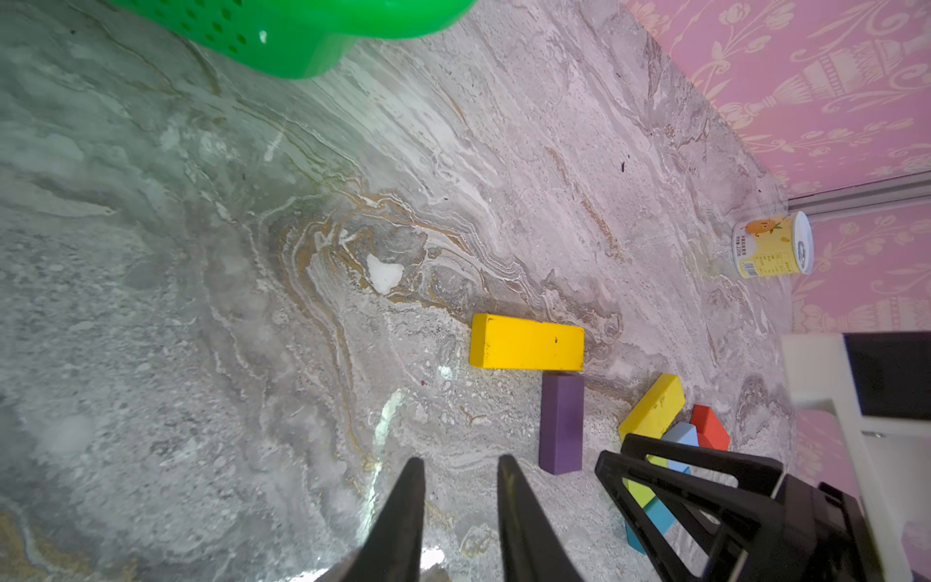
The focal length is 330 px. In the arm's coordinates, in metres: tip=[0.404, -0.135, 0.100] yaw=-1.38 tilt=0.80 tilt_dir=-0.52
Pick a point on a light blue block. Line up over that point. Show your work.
Light blue block: at (686, 429)
Spot straight below the gripper: (367, 407)
Offset right in the image: about 0.306 m
Offset up in the image: about -0.056 m
Image right, in the arm's axes = (cos(yaw), sin(yaw)) = (cos(-1.38), sin(-1.38)) = (0.190, -0.982)
Image up, in the arm's axes = (-sin(yaw), cos(yaw)) = (0.982, 0.190)
Move = offset right * image right + offset up * image up = 0.306 * (0.190, -0.982) + (-0.056) * (0.982, 0.190) = (0.003, -0.311) m
Target = tip + move = (0.404, -0.135) + (0.003, -0.311) = (0.407, -0.446) m
Length of the move = sqrt(0.003^2 + (-0.311)^2) = 0.311 m
Lined up before moving (within 0.02 m)? 0.311 >= 0.02, so no
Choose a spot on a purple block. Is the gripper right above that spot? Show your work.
Purple block: at (564, 389)
Spot straight below the gripper: (367, 407)
Offset right in the image: about 0.131 m
Offset up in the image: about -0.003 m
Image right, in the arm's axes = (cos(yaw), sin(yaw)) = (cos(-1.38), sin(-1.38)) = (0.190, -0.982)
Image up, in the arm's axes = (-sin(yaw), cos(yaw)) = (0.982, 0.190)
Move = offset right * image right + offset up * image up = 0.131 * (0.190, -0.982) + (-0.003) * (0.982, 0.190) = (0.022, -0.129) m
Target = tip + move = (0.404, -0.135) + (0.022, -0.129) = (0.426, -0.264) m
Length of the move = sqrt(0.022^2 + (-0.129)^2) = 0.131 m
Lined up (within 0.02 m)? 0.131 >= 0.02, so no
